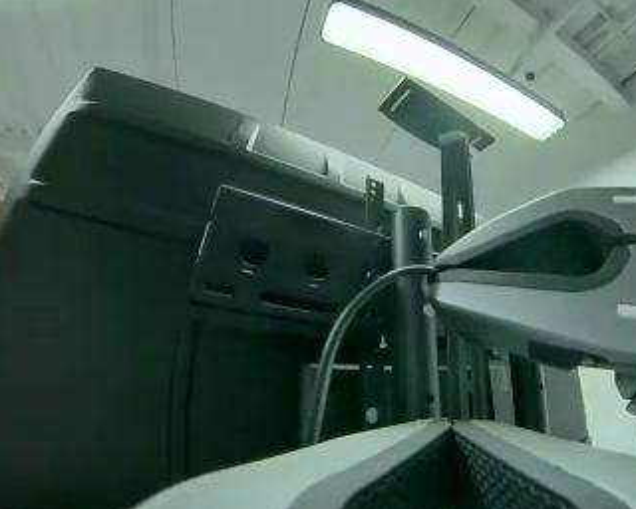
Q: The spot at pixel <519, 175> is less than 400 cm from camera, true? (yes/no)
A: Yes
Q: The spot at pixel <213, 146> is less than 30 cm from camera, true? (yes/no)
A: No
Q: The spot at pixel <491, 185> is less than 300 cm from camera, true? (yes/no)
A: Yes
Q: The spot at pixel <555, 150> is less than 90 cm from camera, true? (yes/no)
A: No
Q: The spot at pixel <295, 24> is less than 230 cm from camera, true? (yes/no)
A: Yes
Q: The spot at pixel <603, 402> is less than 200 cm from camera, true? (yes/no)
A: Yes
